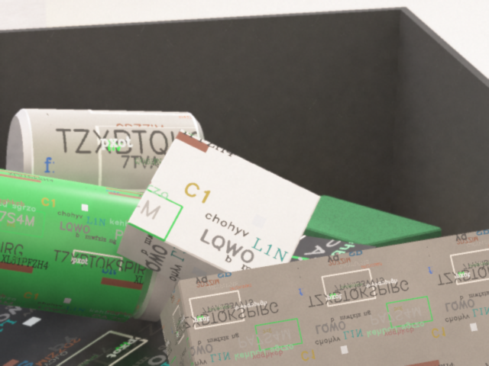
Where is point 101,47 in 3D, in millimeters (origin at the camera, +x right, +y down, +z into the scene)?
(-96, -91, 1219)

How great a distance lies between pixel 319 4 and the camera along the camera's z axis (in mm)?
3997

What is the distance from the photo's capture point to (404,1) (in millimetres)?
4024

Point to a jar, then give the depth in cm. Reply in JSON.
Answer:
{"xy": [72, 251], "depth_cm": 95.1}

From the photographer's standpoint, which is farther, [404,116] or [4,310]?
[404,116]

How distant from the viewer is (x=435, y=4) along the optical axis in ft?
13.159

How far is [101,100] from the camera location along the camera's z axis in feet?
4.046

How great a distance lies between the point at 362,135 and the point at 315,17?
9.8 centimetres

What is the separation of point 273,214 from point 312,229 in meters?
0.153

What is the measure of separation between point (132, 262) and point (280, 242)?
3.17 inches

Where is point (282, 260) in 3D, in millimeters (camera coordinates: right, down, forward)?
(20, 40, 940)

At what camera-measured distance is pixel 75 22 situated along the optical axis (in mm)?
3843

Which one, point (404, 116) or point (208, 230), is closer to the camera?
point (208, 230)

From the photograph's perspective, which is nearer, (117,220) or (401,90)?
(117,220)

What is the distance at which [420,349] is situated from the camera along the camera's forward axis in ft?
2.631

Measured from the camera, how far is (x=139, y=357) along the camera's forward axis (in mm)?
966

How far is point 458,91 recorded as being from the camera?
1161 mm

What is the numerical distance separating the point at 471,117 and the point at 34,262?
0.331m
